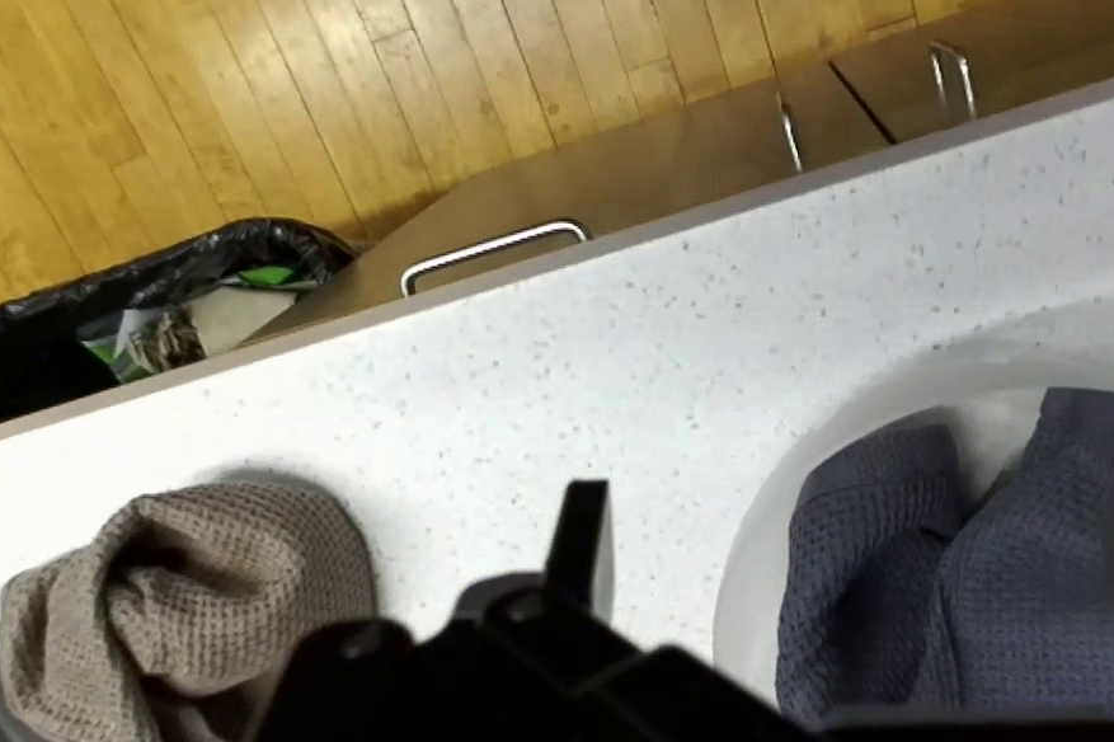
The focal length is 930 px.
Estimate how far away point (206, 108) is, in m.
1.208
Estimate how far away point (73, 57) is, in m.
1.197
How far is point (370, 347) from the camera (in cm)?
37.7
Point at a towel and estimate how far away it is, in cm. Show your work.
Position in the image: (156, 624)
Edge pixels: (36, 731), (352, 525)
Size in the image = √((352 − 36)² + (731 − 525)²) = 377 px
True size ≈ 15.2 cm
Distance from the camera = focal length × true size ÷ size in the image = 930 × 15.2 ÷ 377 = 37.5 cm
